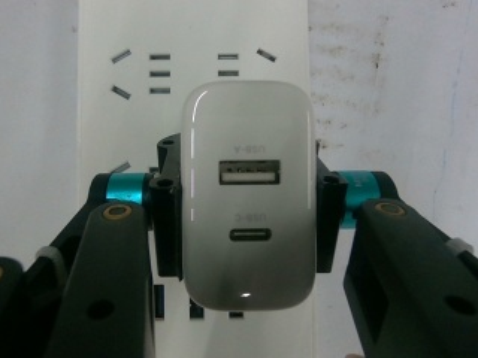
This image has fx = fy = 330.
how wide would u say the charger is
36 mm
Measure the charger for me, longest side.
63 mm
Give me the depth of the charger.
87 mm
